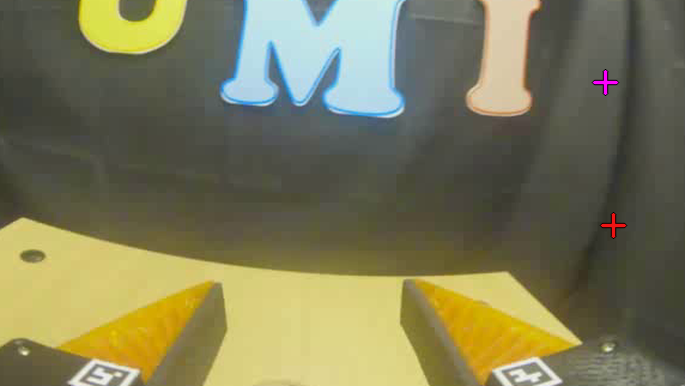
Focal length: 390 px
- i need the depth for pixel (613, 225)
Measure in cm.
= 77.6
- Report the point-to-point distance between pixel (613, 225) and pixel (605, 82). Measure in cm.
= 39.3
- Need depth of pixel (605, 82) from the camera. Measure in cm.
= 72.1
